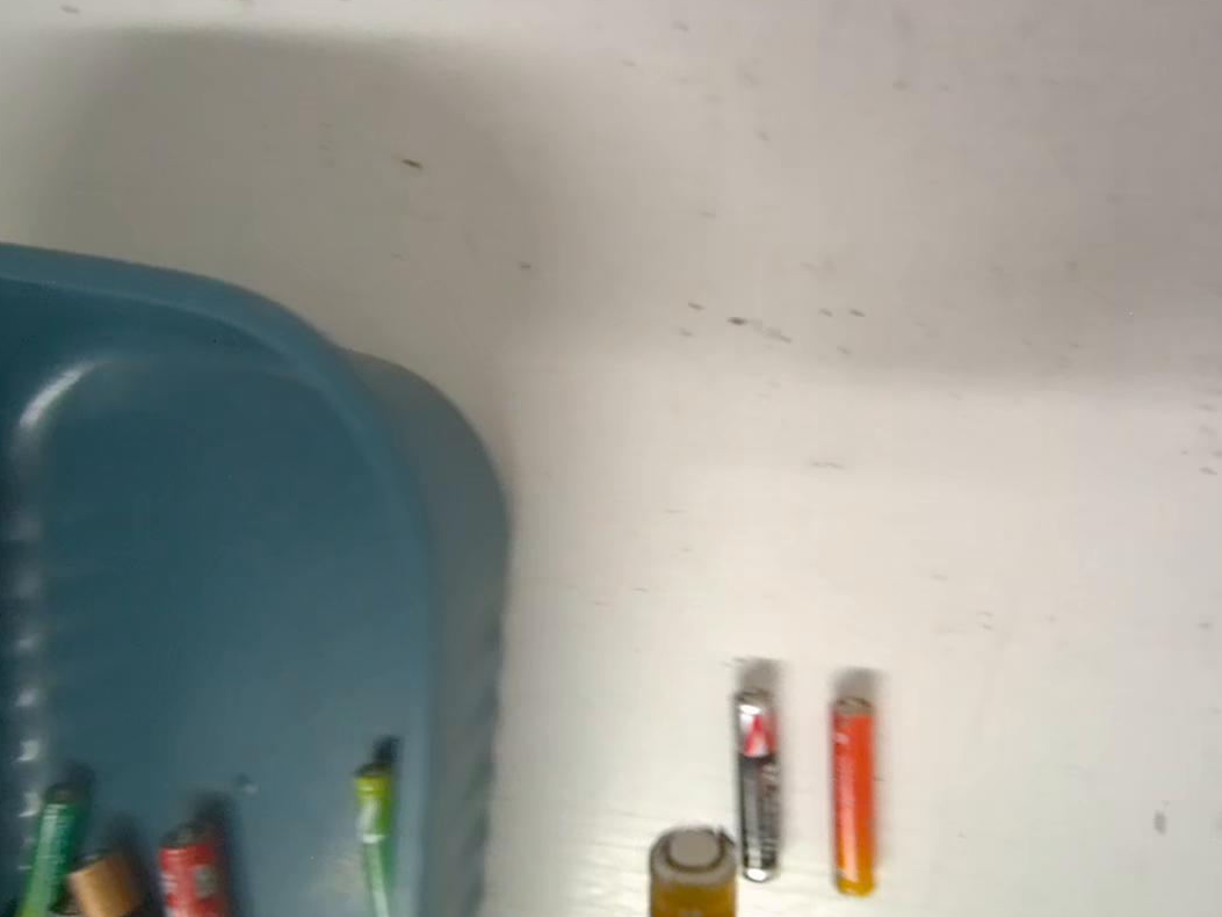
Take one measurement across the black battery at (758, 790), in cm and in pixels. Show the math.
True size ≈ 4.4 cm
Endpoints: (753, 688), (763, 879)
Apparent size = √((763 − 753)² + (879 − 688)²) = 191 px
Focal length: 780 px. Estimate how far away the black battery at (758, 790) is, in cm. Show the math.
Distance from the camera = focal length × true size ÷ apparent size = 780 × 4.4 ÷ 191 = 18.0 cm
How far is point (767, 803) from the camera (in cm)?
18.5
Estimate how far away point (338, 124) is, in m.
0.187
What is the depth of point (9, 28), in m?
0.197
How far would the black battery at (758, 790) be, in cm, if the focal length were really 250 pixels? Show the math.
Distance from the camera = focal length × true size ÷ apparent size = 250 × 4.4 ÷ 191 = 5.8 cm
